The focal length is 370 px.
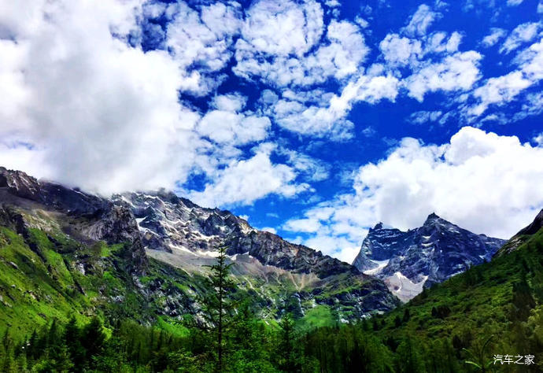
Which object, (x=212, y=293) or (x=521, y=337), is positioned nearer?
(x=212, y=293)

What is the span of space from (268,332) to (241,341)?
1555 centimetres

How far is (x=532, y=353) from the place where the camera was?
68.8m

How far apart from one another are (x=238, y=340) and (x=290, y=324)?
8.40 m

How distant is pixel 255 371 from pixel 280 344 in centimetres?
2486

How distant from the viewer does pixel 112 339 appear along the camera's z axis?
212ft

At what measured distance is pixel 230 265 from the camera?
3025 cm

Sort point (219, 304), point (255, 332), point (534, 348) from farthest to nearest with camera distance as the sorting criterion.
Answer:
point (534, 348), point (255, 332), point (219, 304)

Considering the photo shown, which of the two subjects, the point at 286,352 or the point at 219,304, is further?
the point at 286,352

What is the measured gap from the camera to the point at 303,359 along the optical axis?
56.2 m

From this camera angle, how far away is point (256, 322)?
205ft

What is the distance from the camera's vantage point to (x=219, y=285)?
3155 centimetres

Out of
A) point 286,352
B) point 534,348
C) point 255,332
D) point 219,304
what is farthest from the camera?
point 534,348

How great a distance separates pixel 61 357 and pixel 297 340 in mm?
51379

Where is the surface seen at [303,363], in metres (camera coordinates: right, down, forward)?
(4.97, 27.68, 57.88)

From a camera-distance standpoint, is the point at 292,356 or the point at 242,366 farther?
the point at 292,356

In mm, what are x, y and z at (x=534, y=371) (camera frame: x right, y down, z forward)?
(48237, 33961, 68000)

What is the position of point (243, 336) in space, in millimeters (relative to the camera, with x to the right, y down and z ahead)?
(-3228, 17321, 42875)

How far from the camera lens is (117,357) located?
59.2 meters

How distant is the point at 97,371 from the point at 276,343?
34.6 metres

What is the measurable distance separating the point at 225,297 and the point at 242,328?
208 inches

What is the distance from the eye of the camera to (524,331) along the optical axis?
79188mm

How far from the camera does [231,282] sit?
31.2 m
